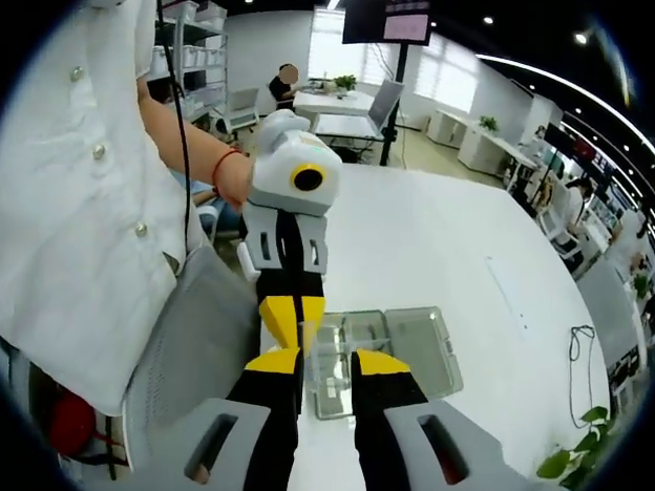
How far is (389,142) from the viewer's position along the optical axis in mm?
929

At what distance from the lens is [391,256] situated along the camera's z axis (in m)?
0.481

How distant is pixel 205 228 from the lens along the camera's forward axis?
89.2cm

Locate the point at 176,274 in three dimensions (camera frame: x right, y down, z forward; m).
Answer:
(-0.176, 0.033, 0.216)

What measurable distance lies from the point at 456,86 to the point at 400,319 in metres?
5.552

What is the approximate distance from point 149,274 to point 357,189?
2.002 feet

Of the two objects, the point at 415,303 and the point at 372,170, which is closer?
the point at 415,303

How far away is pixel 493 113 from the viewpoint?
3579 millimetres

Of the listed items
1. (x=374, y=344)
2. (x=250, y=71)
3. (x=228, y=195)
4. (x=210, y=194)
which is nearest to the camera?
(x=228, y=195)

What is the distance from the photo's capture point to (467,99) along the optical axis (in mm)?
3545

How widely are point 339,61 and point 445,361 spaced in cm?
510.1

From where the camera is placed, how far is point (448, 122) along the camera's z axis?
356.3cm

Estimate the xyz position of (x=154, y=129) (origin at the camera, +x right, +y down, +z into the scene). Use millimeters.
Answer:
(-251, -172, 217)

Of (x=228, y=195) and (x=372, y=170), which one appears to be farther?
(x=372, y=170)

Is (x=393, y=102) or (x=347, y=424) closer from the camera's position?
(x=347, y=424)

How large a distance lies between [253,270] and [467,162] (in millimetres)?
4132

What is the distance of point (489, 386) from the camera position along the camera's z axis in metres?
0.267

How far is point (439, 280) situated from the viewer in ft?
1.455

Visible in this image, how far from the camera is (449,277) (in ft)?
1.483

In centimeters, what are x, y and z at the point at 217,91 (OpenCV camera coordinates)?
(-149.3, -212.0, 223.3)

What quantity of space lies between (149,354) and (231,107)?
2760 millimetres

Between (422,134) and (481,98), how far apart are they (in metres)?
1.959

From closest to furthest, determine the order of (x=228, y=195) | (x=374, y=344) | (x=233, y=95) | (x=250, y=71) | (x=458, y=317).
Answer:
(x=228, y=195), (x=374, y=344), (x=458, y=317), (x=233, y=95), (x=250, y=71)
